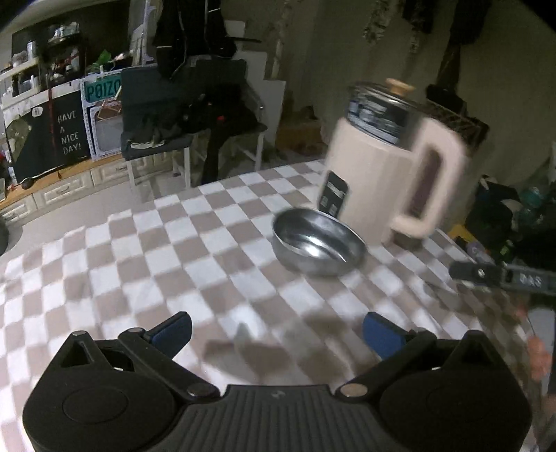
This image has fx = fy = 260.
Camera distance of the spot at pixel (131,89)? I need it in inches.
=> 44.2 inches, roughly.
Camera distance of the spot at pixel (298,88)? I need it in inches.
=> 85.6 inches, roughly.
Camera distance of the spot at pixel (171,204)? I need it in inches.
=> 14.3 inches, roughly.
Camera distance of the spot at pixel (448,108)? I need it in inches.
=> 42.5 inches, roughly.
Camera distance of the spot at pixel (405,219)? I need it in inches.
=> 12.5 inches, roughly.
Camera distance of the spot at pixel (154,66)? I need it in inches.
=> 43.7 inches, roughly.
